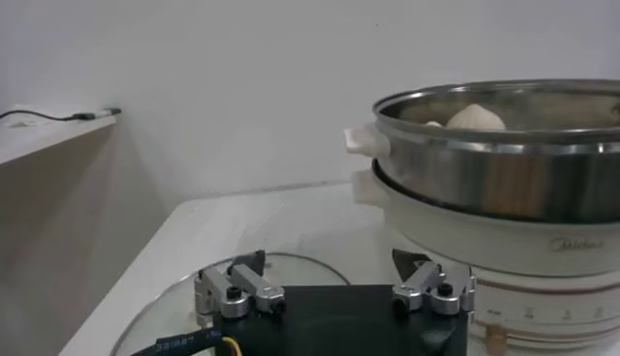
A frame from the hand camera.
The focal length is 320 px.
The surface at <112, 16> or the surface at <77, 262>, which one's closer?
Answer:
the surface at <112, 16>
